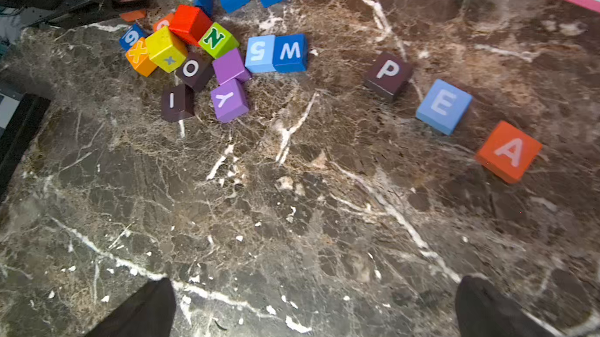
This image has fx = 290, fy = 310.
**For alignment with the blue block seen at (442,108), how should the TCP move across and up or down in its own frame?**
101 mm right, then 0 mm up.

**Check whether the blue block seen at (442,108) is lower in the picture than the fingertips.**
No.

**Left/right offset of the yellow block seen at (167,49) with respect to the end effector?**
151 mm left.

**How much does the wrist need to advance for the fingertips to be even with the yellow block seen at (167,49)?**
245 mm.

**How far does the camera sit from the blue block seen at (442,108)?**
226 mm.

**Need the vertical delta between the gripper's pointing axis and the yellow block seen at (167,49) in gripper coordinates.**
22 mm up.

